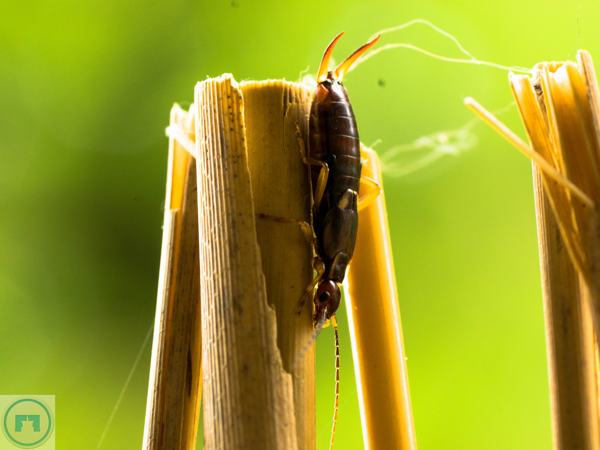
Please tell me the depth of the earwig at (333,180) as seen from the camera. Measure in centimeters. Maybe 3.0 centimeters.
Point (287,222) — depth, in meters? 0.026 meters or so.
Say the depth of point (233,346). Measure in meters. Roughly 0.023 meters.
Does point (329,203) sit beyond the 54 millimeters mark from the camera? No
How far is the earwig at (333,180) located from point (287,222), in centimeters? 0.5 centimeters or so.
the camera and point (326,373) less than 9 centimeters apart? Yes
